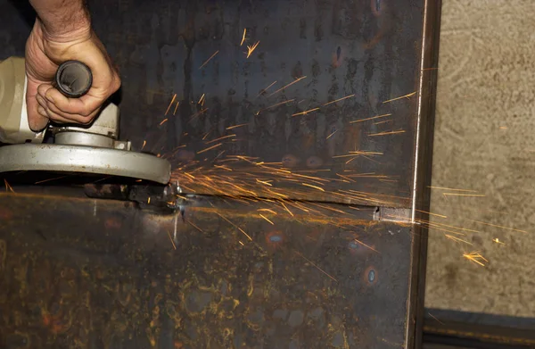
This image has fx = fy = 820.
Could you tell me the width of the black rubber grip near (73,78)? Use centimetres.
3.8 centimetres.

